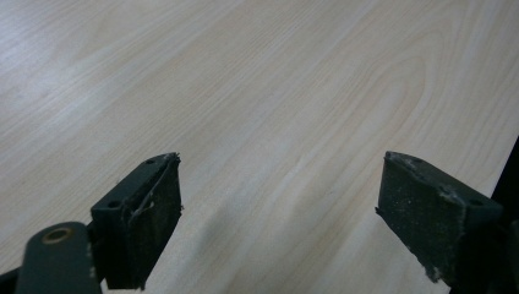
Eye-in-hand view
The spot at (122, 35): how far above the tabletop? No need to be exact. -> Relative to the tabletop, the height of the spot at (122, 35) is 0 inches.
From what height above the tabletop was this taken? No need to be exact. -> The lens's height over the tabletop is 5 inches.
